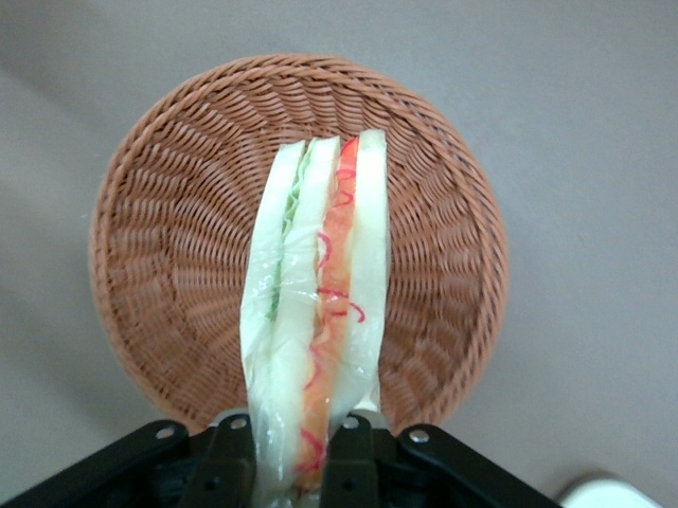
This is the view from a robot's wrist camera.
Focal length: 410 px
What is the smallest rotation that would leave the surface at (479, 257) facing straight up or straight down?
about 66°
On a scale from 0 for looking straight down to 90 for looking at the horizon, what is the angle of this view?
about 11°
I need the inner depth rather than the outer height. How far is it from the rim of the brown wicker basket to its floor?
about 0.05 meters
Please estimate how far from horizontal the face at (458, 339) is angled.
about 64°
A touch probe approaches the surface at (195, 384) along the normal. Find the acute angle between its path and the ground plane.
about 34°
